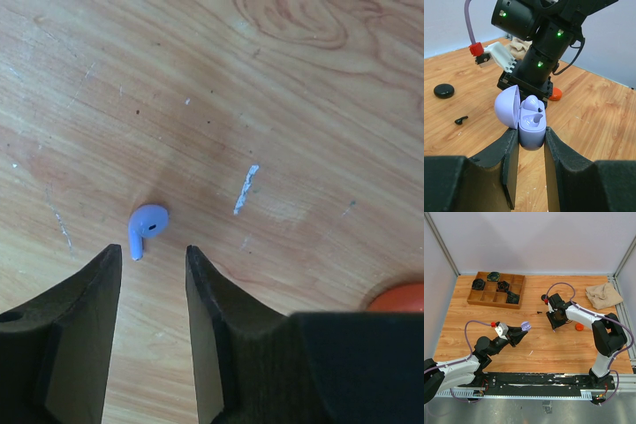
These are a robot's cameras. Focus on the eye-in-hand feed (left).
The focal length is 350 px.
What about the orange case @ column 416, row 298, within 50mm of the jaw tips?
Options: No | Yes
No
